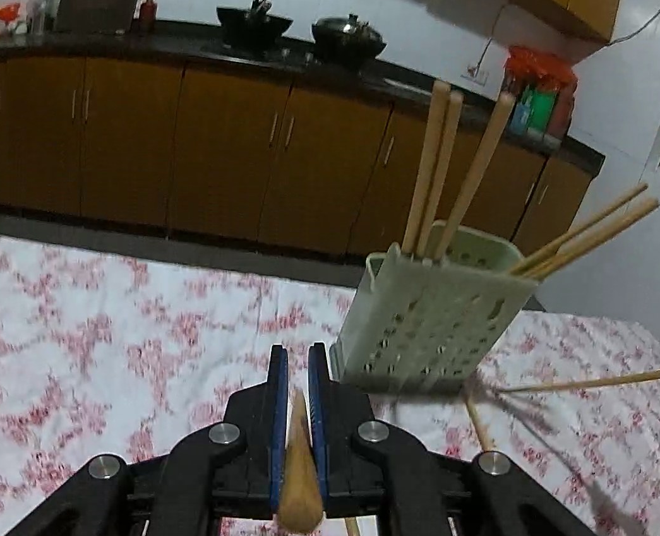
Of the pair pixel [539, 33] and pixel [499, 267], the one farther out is pixel [539, 33].
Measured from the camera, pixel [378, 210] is one hundred fifty-eight centimetres away.
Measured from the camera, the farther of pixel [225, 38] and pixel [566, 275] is pixel [566, 275].
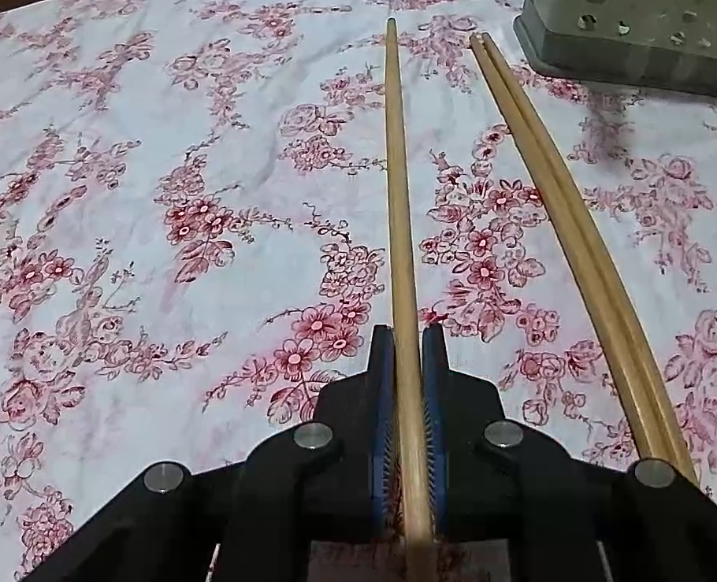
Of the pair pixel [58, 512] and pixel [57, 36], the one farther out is pixel [57, 36].
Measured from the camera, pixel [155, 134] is eighteen centimetres away.
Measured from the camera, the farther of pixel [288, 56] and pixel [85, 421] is pixel [288, 56].
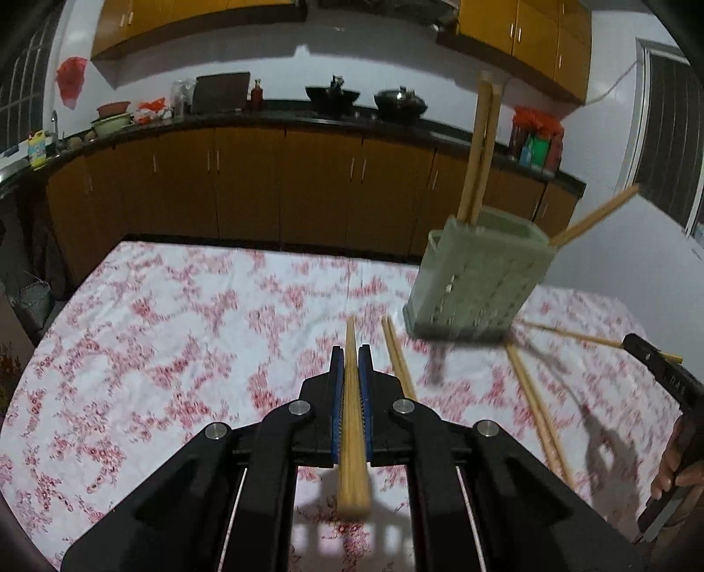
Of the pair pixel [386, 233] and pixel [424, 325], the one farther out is pixel [386, 233].
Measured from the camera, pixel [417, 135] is one hundred eighteen centimetres away.
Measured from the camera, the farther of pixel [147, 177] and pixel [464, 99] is pixel [464, 99].
